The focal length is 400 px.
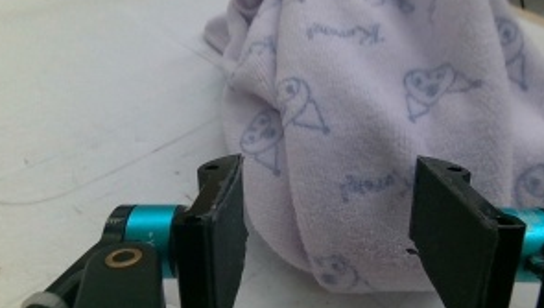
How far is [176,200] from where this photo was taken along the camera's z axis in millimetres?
173

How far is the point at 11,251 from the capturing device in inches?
5.78

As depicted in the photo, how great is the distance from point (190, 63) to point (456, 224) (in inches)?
8.36

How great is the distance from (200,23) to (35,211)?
0.19m

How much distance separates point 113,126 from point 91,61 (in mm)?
65

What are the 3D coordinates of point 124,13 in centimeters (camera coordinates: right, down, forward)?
(-10.7, -10.2, 29.8)

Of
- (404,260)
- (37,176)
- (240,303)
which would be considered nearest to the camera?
(404,260)

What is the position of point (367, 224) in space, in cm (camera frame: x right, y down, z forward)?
(2.9, 2.1, 11.8)

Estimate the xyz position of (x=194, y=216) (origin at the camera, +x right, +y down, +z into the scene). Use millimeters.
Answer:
(-14, 11, 71)

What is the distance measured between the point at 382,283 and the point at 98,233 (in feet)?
0.35

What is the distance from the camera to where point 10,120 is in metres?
0.20

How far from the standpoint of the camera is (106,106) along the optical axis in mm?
216

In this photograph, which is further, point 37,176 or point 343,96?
point 37,176

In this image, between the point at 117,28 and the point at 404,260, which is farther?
the point at 117,28

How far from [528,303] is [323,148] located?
0.11 m

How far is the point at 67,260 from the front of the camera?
0.481 ft

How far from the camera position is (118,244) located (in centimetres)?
7.2

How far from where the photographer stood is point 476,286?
0.07 meters

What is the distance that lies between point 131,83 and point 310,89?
135mm

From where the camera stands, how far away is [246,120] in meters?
0.15

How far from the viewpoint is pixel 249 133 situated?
0.494ft

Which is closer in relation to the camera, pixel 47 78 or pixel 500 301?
pixel 500 301

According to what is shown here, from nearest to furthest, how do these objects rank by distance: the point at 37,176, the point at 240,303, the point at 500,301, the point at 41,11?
1. the point at 500,301
2. the point at 240,303
3. the point at 37,176
4. the point at 41,11
